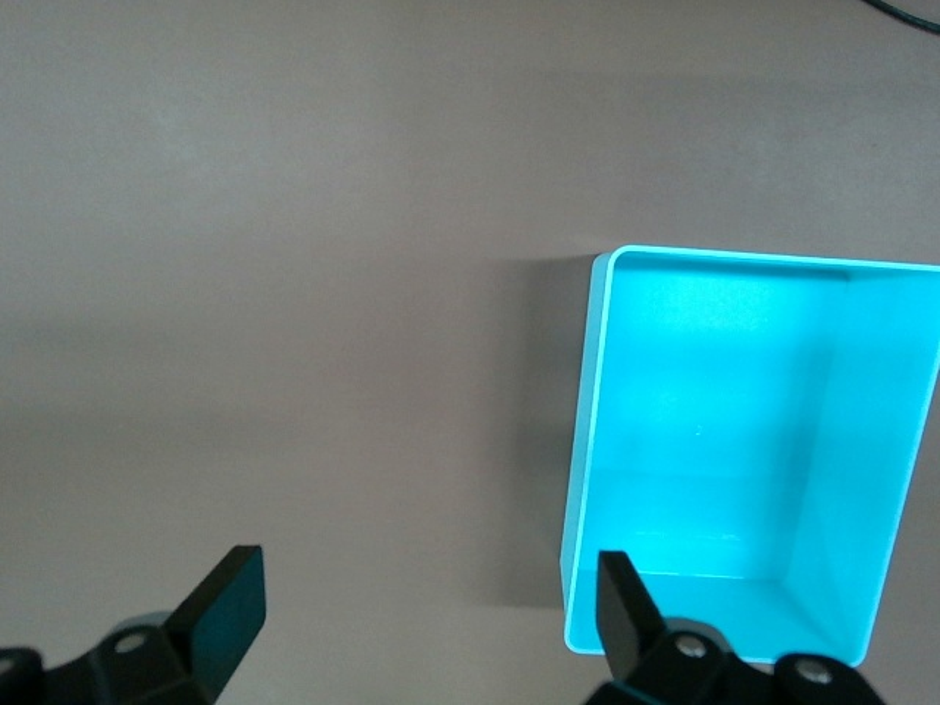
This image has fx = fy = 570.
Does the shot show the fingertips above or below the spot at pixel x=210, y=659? above
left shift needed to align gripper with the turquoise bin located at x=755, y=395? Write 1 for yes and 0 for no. 0
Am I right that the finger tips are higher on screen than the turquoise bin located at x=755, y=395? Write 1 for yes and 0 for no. 0
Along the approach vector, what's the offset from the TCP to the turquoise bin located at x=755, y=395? about 0.341 meters
